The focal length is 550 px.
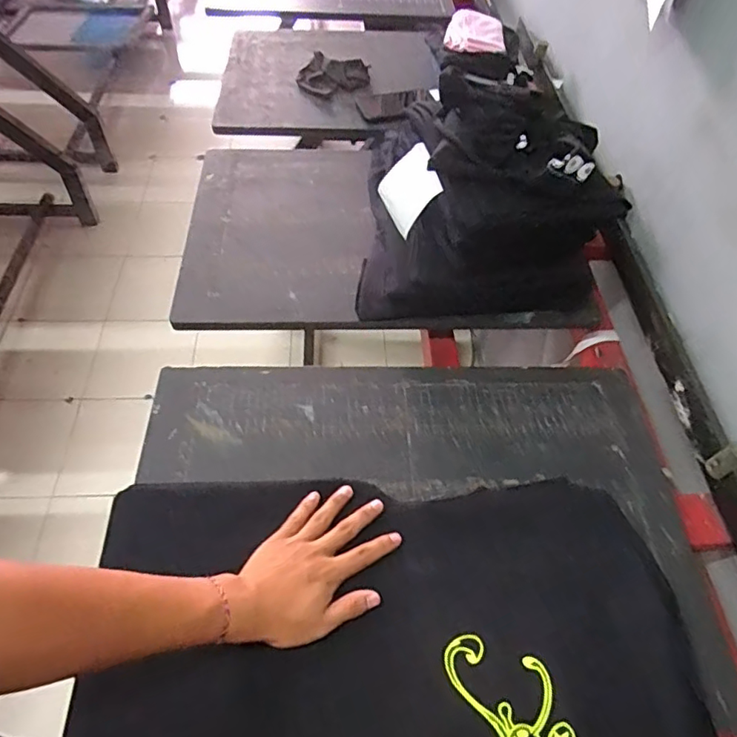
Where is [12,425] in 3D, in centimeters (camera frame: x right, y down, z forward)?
(-111.9, 17.9, 174.1)

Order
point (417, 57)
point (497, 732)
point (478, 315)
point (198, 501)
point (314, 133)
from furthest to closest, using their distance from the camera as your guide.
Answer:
point (417, 57)
point (314, 133)
point (478, 315)
point (198, 501)
point (497, 732)

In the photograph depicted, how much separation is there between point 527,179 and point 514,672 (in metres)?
0.531

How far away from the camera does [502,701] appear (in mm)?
491

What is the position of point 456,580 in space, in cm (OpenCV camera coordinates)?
(8.7, 21.0, 55.0)

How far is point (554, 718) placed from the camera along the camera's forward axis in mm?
483

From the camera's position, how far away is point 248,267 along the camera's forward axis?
848 mm

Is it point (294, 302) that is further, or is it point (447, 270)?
point (294, 302)

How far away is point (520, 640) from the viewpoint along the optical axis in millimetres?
521

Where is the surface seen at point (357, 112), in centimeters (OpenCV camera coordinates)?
(-2.1, -49.6, 107.1)

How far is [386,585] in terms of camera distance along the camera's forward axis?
1.789 ft

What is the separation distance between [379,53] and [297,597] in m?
1.190

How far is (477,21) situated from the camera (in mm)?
1091

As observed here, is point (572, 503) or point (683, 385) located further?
point (683, 385)

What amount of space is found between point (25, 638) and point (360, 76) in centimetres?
113.0

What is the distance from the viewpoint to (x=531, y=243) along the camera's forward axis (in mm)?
719

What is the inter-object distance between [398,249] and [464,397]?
232 millimetres

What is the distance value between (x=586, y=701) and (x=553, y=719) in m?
0.036

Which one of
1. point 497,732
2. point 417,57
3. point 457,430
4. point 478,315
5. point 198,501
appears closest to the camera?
point 497,732

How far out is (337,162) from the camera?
3.250 feet

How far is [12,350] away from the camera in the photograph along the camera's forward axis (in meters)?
1.886

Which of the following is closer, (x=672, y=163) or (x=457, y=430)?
(x=457, y=430)

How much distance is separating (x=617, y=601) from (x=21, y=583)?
51.4 cm
